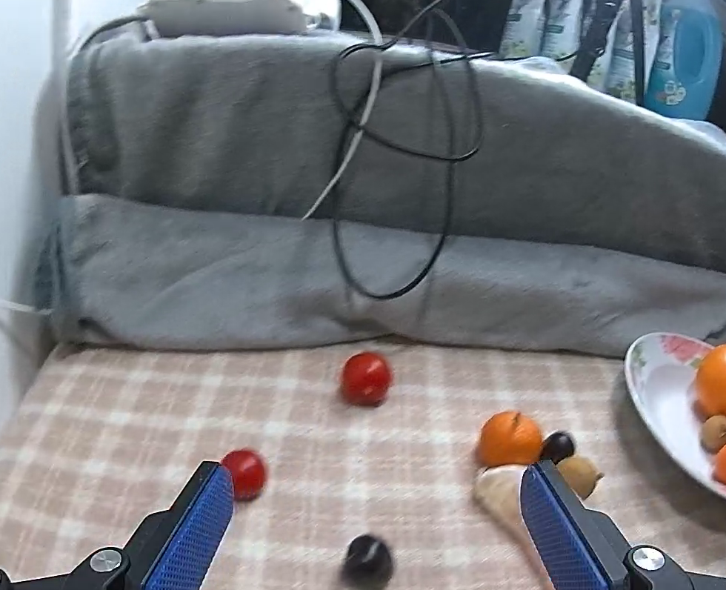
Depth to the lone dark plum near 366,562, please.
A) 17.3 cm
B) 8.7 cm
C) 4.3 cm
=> A
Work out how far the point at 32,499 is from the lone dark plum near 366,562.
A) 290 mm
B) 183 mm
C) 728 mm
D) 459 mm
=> B
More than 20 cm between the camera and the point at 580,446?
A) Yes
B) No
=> A
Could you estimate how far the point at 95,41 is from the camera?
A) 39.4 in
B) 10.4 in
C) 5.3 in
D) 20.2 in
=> B
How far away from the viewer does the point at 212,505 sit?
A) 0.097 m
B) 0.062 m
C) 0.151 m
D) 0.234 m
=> A
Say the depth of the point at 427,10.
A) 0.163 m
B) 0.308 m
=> B
